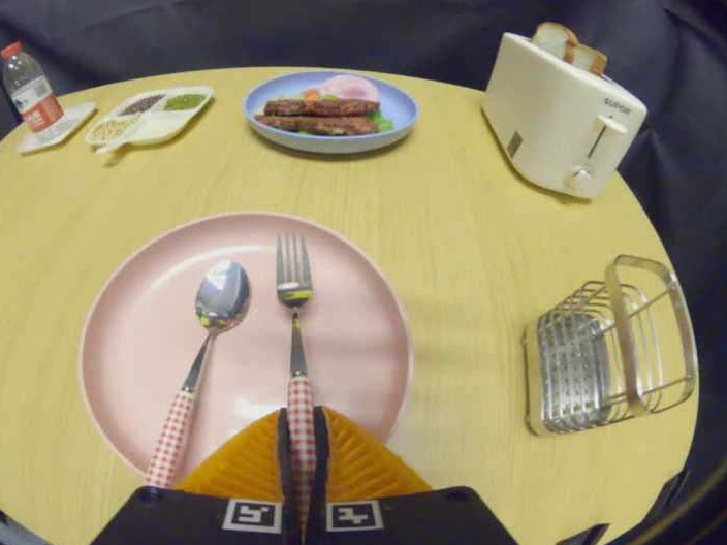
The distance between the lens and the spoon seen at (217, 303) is 186 mm.
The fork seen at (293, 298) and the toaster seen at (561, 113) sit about 307 mm from each other.
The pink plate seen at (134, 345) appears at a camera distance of 167 mm.
